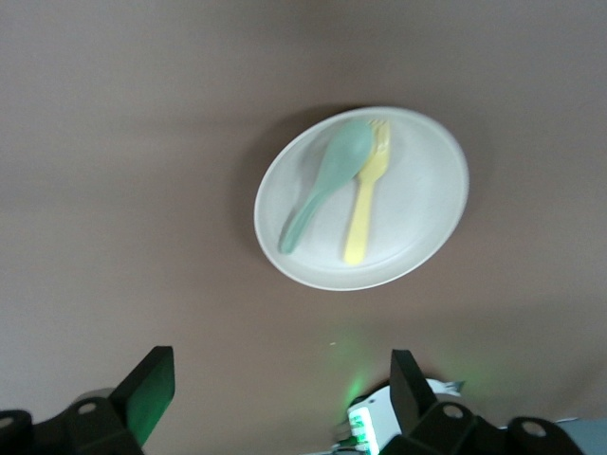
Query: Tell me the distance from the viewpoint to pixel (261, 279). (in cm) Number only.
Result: 41
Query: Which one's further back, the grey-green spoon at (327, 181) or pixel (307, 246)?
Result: pixel (307, 246)
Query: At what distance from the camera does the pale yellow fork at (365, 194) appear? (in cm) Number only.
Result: 35
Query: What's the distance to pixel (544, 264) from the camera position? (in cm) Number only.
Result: 46
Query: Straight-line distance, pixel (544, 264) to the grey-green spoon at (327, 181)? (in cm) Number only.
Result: 32
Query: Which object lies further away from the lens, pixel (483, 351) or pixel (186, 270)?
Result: pixel (483, 351)
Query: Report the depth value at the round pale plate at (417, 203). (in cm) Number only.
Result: 37
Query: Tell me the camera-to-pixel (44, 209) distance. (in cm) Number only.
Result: 33
